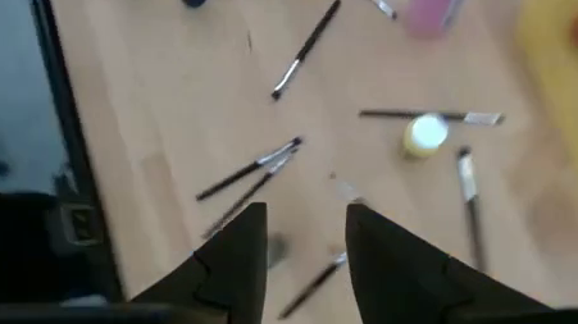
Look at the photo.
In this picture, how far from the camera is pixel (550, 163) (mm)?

409 millimeters

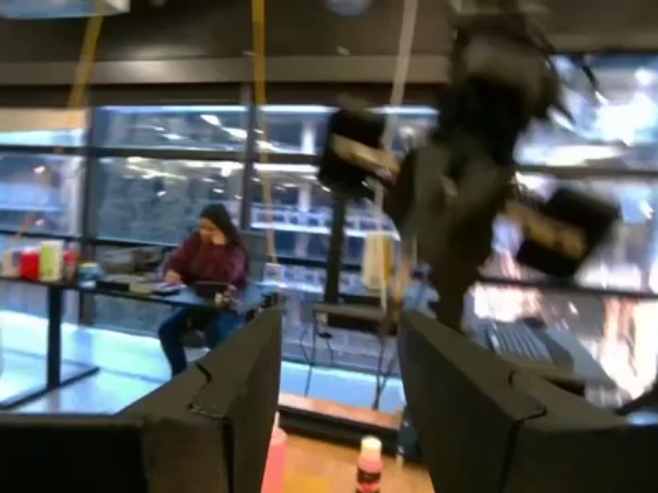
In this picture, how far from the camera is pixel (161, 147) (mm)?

3726 millimeters

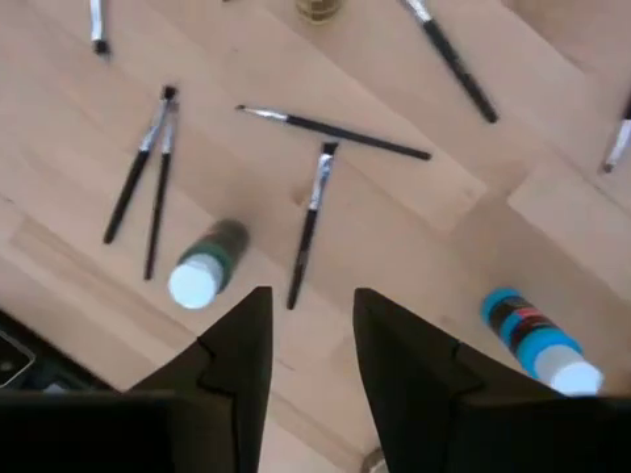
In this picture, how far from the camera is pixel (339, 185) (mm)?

319 millimeters

